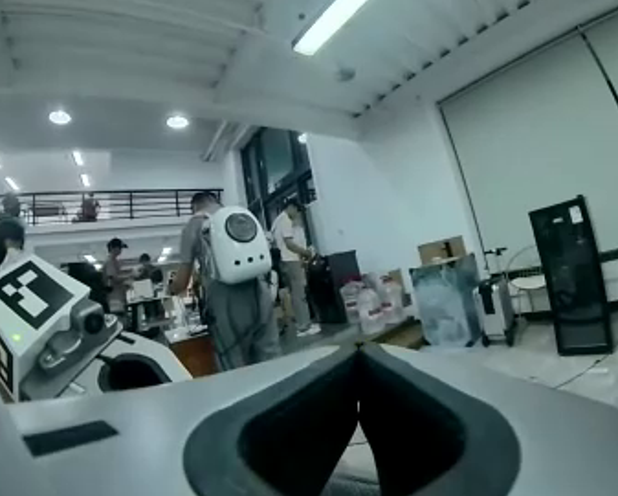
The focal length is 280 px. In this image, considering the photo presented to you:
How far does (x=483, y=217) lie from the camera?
2671 mm

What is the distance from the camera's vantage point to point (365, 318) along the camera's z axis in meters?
3.00

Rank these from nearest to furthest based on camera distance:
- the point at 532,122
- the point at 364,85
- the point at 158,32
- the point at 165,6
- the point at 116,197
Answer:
the point at 165,6
the point at 158,32
the point at 532,122
the point at 364,85
the point at 116,197

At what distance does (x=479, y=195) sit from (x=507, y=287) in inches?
44.28

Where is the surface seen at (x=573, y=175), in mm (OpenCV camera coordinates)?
(2490, -626, 1828)

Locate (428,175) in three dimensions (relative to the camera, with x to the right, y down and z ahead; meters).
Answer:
(1.396, -0.843, 2.953)

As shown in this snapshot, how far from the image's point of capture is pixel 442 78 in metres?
2.46

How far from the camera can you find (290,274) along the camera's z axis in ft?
10.75

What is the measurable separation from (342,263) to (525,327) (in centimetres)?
223.4

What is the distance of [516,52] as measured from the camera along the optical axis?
190.0 centimetres

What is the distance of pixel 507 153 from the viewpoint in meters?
2.32

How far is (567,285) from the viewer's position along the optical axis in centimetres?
135.4

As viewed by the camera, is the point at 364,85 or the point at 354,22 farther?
the point at 364,85

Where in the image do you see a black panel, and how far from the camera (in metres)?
(571, 270), 1.322 metres

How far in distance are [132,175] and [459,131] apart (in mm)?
8016

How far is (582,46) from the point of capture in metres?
1.40

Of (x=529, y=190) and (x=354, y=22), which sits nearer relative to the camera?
(x=354, y=22)

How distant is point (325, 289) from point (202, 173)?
637.6 centimetres
